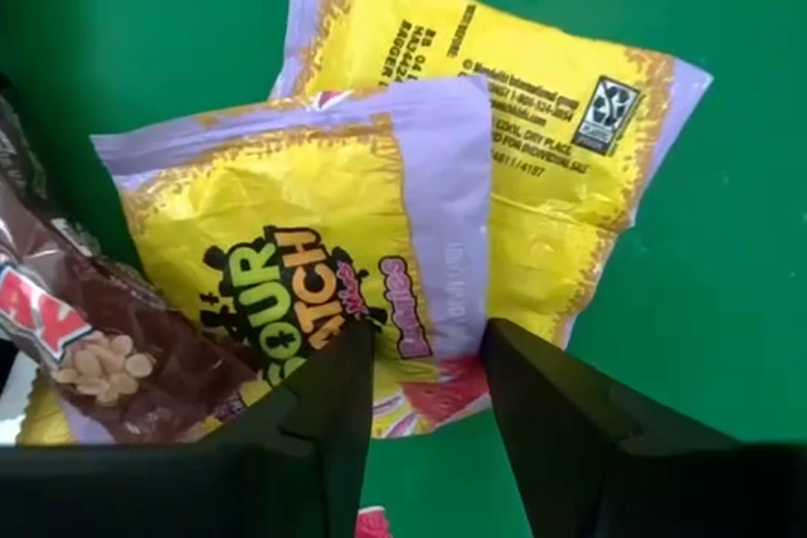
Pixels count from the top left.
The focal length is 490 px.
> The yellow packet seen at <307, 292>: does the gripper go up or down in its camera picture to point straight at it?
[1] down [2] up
2
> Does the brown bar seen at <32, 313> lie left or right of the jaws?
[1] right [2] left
2
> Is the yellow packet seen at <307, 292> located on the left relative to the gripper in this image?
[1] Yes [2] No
1
